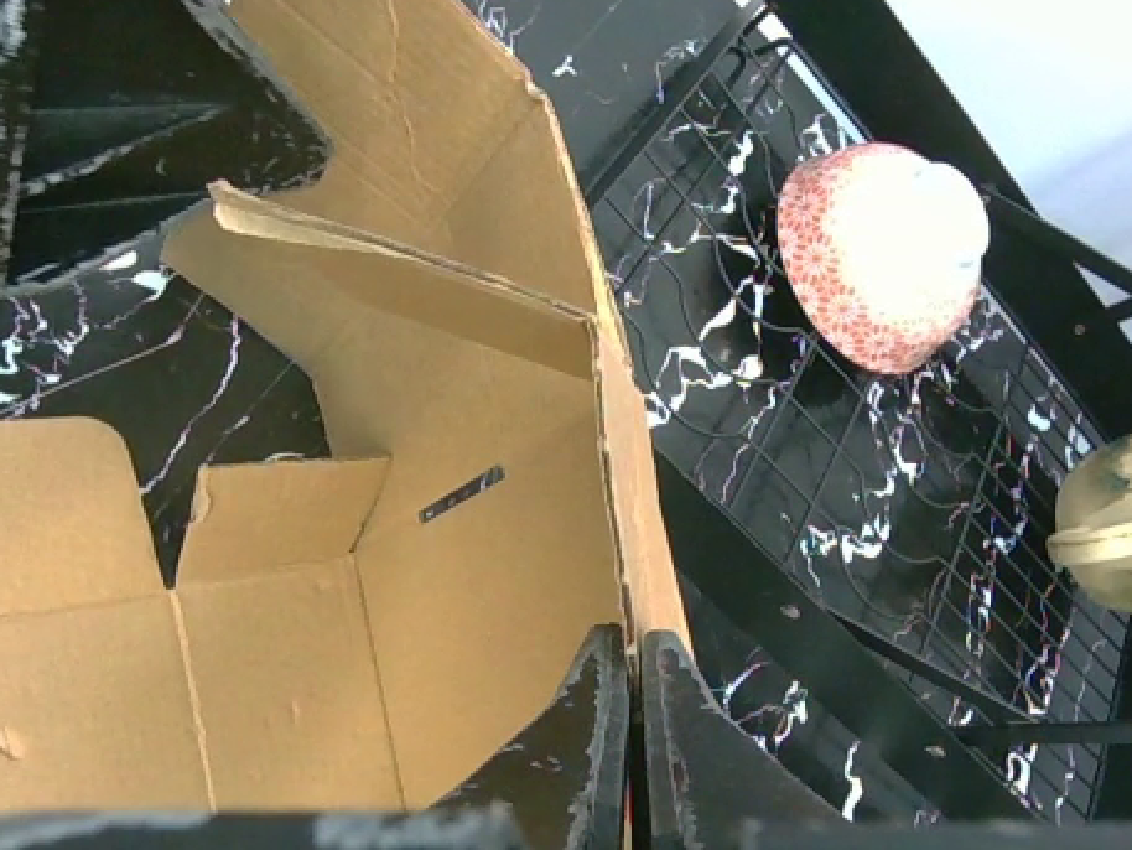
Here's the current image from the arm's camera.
- If the black tray at pixel [863, 519] stays put, which way does the box at pixel [382, 605] go to reach it, right or left?
[A] left
[B] right
- B
- To land on the box at pixel [382, 605], should the pink patterned bowl at pixel [885, 229] move up or down on screen?
[A] up
[B] down
- B
- Taking the pink patterned bowl at pixel [885, 229] as the fixed target, in which direction, right or left, must the box at pixel [382, 605] travel within the frame?
[A] right
[B] left
- A
